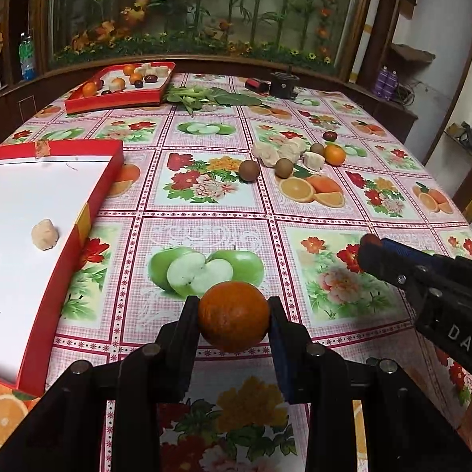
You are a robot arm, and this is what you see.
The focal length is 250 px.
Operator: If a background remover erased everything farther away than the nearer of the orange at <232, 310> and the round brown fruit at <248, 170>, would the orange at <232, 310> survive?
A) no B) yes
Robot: B) yes
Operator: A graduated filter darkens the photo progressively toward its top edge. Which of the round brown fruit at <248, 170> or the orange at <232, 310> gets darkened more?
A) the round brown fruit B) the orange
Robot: A) the round brown fruit
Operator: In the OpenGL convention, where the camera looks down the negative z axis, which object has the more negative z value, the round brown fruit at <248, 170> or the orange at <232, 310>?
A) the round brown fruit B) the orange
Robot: A) the round brown fruit
